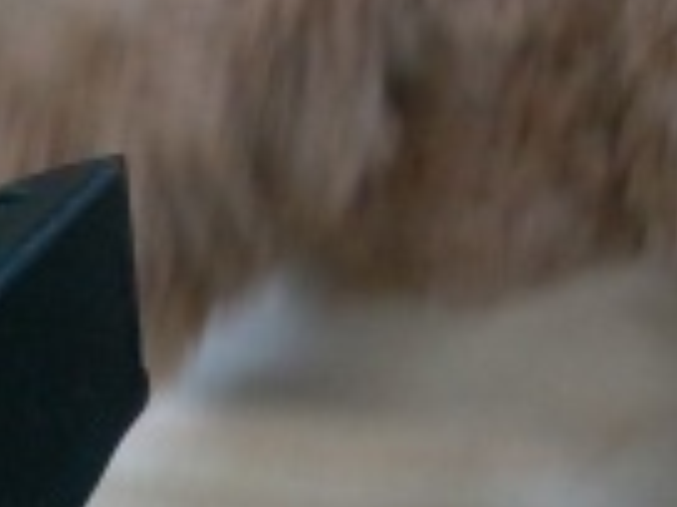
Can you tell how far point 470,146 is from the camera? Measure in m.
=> 0.196 meters from the camera.
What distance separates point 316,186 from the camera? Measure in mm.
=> I'd say 186 millimeters.
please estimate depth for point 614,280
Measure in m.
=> It's roughly 0.209 meters from the lens.
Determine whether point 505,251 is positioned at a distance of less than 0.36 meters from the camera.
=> Yes
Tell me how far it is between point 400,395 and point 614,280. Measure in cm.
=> approx 4.7 centimeters
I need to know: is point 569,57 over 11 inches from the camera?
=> No
